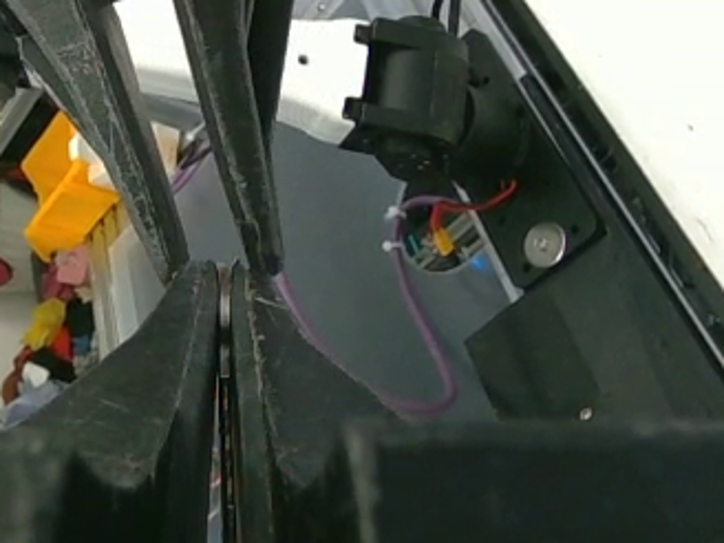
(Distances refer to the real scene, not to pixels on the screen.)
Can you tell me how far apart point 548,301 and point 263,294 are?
457 millimetres

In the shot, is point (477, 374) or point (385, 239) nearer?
point (477, 374)

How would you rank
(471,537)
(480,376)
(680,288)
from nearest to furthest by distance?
(471,537), (680,288), (480,376)

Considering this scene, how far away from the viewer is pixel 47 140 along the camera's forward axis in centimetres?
102.4

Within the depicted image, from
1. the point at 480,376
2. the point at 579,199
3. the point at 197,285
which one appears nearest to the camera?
the point at 197,285

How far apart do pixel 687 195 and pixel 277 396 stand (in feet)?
1.538

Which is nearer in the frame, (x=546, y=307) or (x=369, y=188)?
(x=546, y=307)

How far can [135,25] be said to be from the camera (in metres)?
0.474

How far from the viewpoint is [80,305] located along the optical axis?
7.978 feet

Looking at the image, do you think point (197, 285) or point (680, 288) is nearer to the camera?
point (197, 285)

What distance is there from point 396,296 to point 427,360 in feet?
0.191

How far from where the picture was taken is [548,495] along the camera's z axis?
3.5 cm

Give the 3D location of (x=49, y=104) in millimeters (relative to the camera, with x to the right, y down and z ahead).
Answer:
(-490, -260, 1301)

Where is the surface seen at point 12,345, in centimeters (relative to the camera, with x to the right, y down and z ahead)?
(-105.6, 22.8, 255.1)

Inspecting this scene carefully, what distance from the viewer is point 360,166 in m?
0.722

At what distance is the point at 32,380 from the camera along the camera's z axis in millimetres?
2336

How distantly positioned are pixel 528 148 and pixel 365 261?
168mm

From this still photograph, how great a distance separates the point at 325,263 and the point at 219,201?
17.6cm

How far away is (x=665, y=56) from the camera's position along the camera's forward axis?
540 millimetres

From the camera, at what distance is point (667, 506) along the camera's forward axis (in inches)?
1.38

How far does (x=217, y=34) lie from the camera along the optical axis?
136mm

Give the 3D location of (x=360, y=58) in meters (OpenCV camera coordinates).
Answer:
(-0.001, -0.124, 0.503)

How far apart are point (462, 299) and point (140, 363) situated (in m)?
0.530
